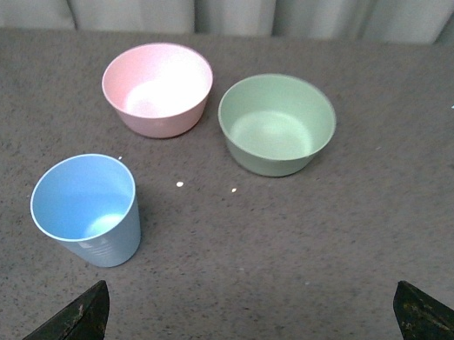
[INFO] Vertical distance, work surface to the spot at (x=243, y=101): 0.029 metres
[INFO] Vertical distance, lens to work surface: 0.299 metres
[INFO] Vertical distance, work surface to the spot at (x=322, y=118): 0.034 metres
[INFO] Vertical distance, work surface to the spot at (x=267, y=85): 0.039 metres
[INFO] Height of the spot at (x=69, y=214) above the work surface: 0.039 metres
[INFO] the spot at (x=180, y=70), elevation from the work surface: 0.024 metres
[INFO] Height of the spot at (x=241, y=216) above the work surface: 0.000 metres
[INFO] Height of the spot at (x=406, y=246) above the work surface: 0.000 metres
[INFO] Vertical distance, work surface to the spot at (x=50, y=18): 0.015 metres
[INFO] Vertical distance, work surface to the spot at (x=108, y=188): 0.045 metres
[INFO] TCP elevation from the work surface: 0.201 metres
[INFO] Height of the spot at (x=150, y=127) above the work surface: 0.028 metres
